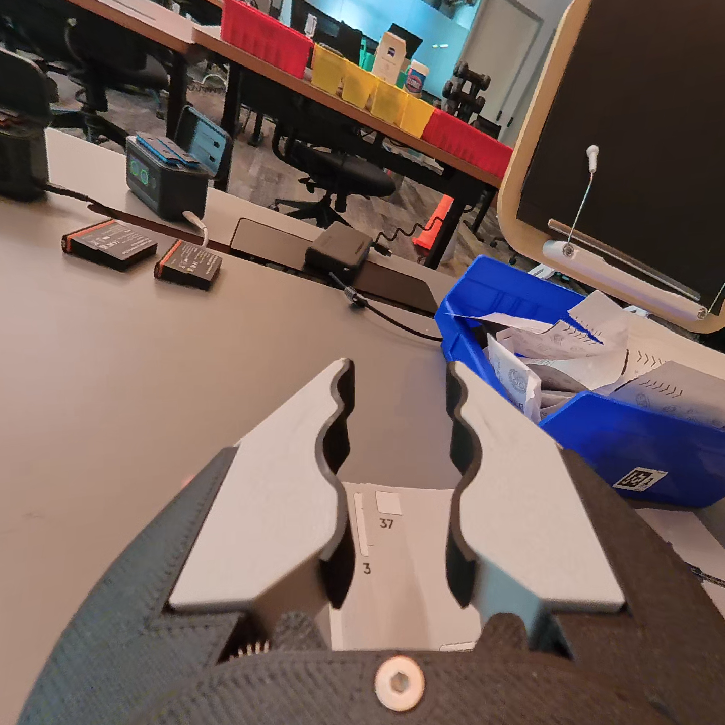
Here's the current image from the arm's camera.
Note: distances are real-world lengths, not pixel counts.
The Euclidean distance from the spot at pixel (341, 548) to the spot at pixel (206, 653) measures one inch.
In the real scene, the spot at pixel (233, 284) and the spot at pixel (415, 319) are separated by eight inches, point to point.
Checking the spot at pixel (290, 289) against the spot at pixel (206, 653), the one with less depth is the spot at pixel (206, 653).
